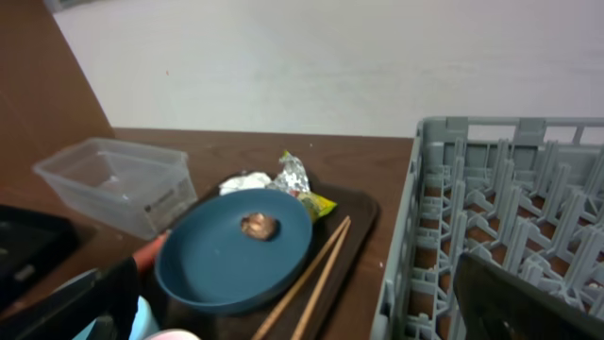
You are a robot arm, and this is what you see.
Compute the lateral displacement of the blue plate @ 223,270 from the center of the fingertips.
Something like 10.3 cm to the left.
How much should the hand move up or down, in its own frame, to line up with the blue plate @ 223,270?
The gripper should go 22.4 cm down.
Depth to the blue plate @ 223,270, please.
Depth: 41.0 cm.
